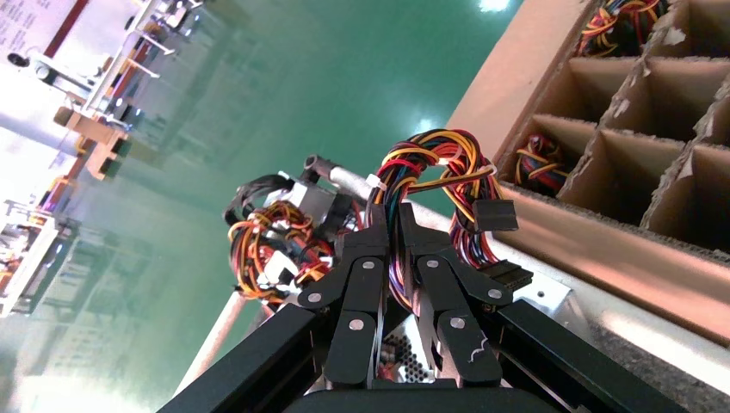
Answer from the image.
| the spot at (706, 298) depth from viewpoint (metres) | 0.30 |
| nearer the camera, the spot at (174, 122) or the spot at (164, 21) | spot at (174, 122) |
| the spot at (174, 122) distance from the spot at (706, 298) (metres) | 4.31 |
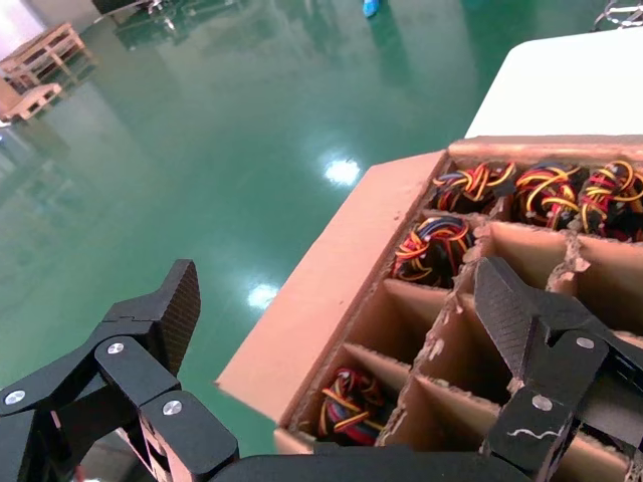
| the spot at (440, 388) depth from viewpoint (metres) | 0.37 |
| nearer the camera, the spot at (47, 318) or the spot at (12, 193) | spot at (47, 318) |
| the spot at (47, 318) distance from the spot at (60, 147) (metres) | 2.05 |
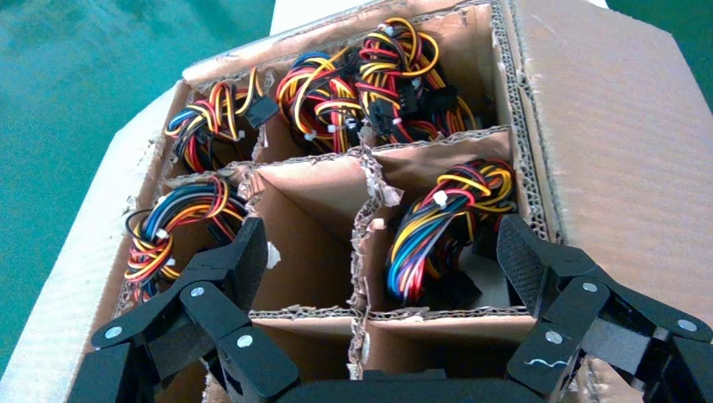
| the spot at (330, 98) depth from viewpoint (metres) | 0.26 |
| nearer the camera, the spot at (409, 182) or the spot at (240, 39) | spot at (409, 182) |
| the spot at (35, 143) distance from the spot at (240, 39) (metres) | 1.36 |
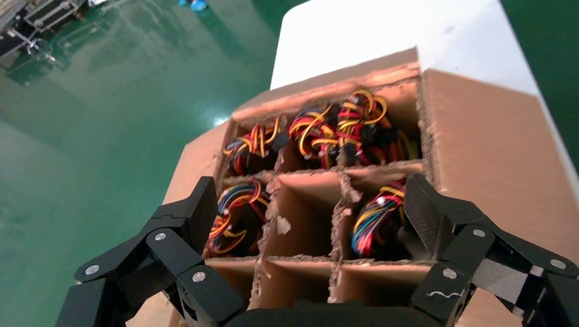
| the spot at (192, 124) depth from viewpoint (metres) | 2.11 |
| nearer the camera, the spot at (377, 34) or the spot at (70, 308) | spot at (70, 308) |
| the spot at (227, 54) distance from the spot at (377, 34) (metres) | 1.88 |
